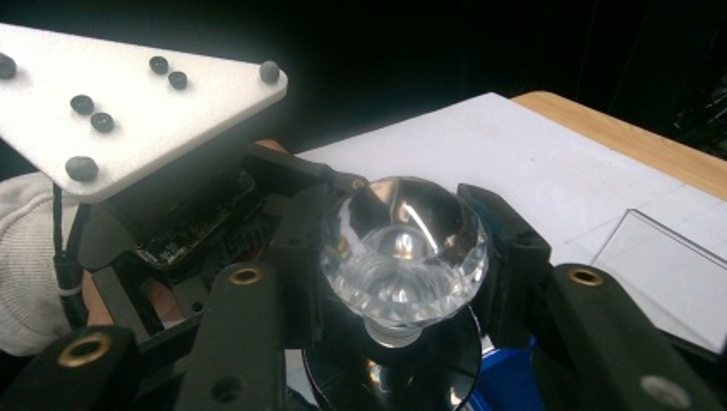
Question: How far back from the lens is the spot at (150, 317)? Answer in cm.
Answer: 12 cm

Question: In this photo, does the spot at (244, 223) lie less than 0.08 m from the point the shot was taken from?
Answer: no

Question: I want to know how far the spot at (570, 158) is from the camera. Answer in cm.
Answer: 40 cm

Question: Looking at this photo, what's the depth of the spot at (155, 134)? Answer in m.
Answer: 0.09 m

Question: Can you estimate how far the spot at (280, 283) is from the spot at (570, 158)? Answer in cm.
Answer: 42 cm

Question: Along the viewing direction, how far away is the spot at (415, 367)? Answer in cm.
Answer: 9 cm

